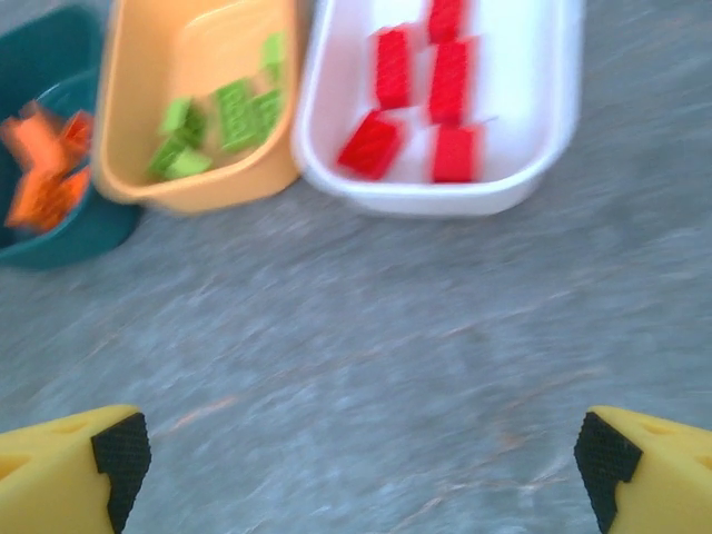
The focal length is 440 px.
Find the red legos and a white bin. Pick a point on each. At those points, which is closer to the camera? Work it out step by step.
Red legos: at (445, 83), depth ~ 31.2 cm
White bin: at (512, 190), depth ~ 24.1 cm
Comparison: 24.1 < 31.2
Closer: white bin
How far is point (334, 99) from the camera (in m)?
0.317
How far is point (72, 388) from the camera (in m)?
0.354
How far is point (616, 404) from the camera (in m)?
0.245
